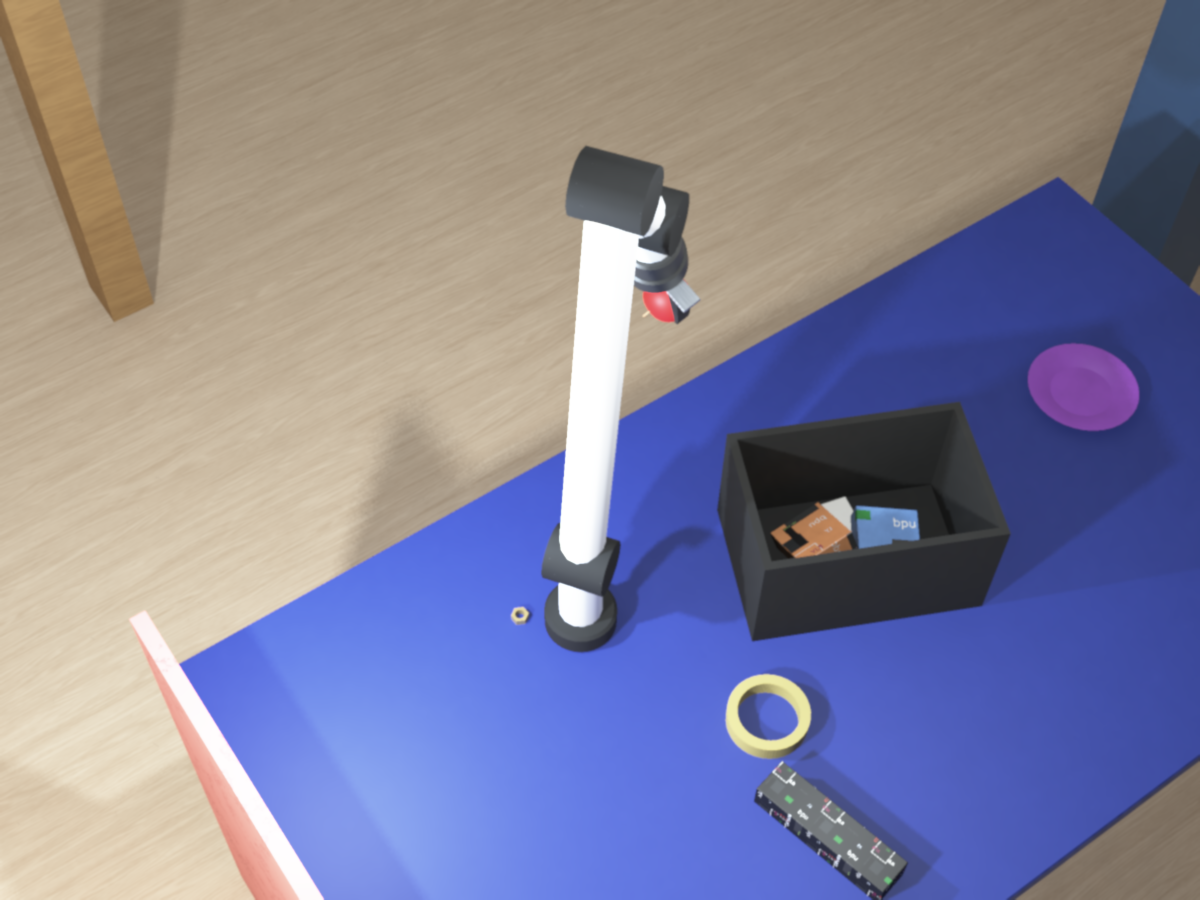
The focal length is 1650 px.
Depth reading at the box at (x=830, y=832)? 1.88 m
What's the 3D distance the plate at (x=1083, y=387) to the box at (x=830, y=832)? 0.79 m
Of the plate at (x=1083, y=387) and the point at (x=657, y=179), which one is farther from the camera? the plate at (x=1083, y=387)
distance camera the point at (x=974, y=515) 2.05 m
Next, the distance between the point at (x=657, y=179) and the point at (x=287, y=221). 1.97 m
